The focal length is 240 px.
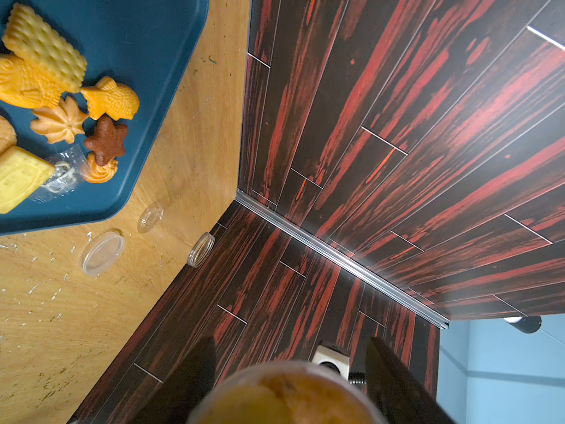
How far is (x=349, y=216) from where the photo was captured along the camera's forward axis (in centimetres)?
72.3

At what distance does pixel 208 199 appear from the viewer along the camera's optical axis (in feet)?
2.203

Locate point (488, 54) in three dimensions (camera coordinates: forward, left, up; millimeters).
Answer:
(322, -282, 202)

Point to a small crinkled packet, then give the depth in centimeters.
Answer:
(59,176), 23.3 centimeters

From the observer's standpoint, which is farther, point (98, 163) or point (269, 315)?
point (269, 315)

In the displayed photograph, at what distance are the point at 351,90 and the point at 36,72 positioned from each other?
429mm

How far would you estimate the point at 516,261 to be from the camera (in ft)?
1.760

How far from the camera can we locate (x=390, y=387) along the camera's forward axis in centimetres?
6.7

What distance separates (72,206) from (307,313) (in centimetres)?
70.9

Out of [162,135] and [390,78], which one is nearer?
[162,135]

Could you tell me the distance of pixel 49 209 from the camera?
0.257 m

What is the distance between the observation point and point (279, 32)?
440 millimetres

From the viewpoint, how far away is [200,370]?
7.1cm

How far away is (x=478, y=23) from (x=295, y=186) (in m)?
0.514

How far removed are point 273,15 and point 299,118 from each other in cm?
18.6

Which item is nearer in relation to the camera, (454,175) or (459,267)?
(454,175)

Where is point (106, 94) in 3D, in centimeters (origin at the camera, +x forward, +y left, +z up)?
(23.6, 17.2, 10.7)

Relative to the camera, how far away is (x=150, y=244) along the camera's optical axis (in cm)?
50.1
